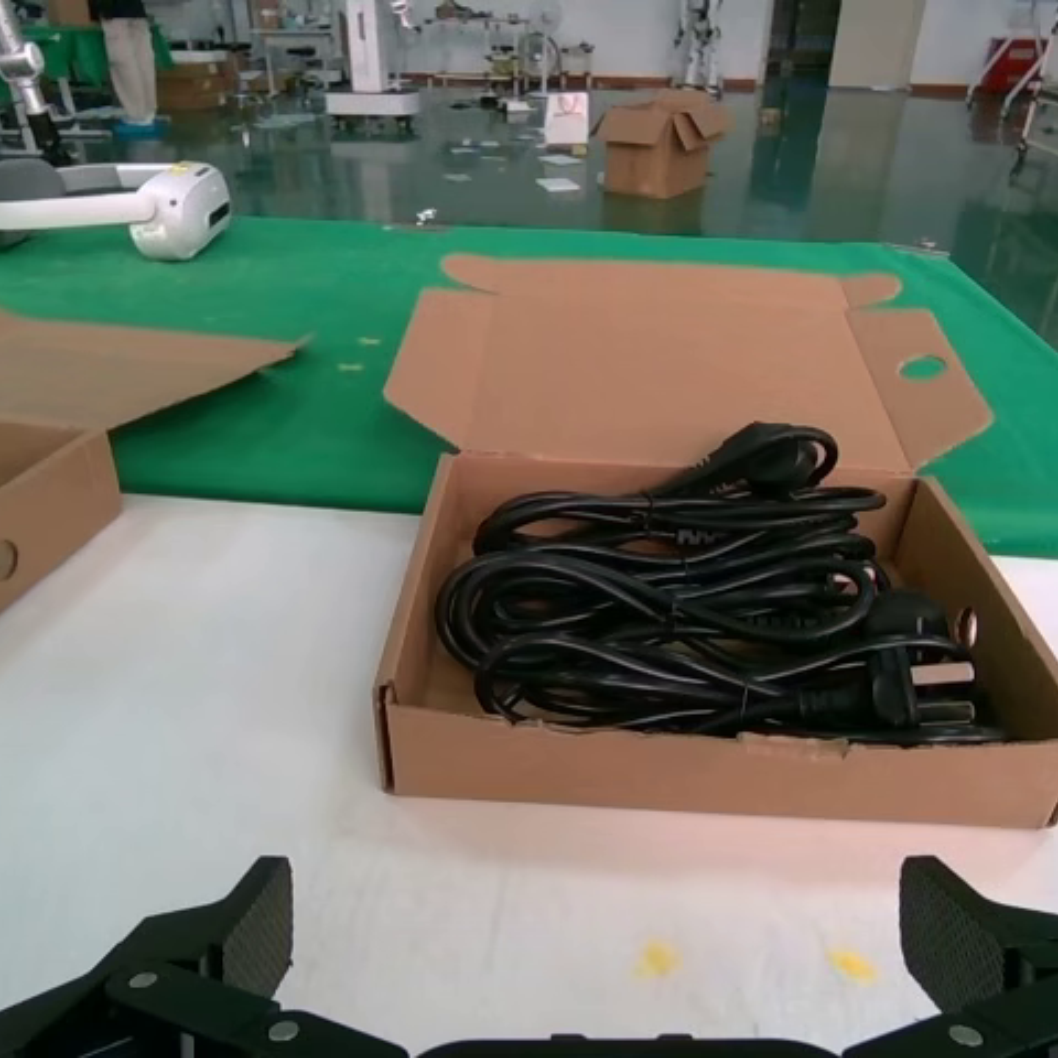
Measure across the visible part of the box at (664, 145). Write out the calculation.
Physical size: about 44.3 cm
Opposite edges: (664, 91), (664, 197)
Apparent size = 197 - 91 = 106 px
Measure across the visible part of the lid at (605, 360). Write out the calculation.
Physical size: about 32.2 cm
Opposite edges: (399, 350), (972, 379)
Apparent size = sqrt((972 - 399)^2 + (379 - 350)^2) = 574 px
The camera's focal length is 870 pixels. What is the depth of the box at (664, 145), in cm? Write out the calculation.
Distance from the camera = focal length * physical size / apparent size = 870 * 44.3 / 106 = 363.6 cm
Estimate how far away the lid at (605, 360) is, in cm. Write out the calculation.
Distance from the camera = focal length * physical size / apparent size = 870 * 32.2 / 574 = 48.8 cm
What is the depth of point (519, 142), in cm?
511.4
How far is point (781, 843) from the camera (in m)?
0.304
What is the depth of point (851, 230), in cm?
364.0
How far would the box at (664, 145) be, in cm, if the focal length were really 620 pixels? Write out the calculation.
Distance from the camera = focal length * physical size / apparent size = 620 * 44.3 / 106 = 259.1 cm
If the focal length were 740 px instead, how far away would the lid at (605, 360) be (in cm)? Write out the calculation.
Distance from the camera = focal length * physical size / apparent size = 740 * 32.2 / 574 = 41.5 cm
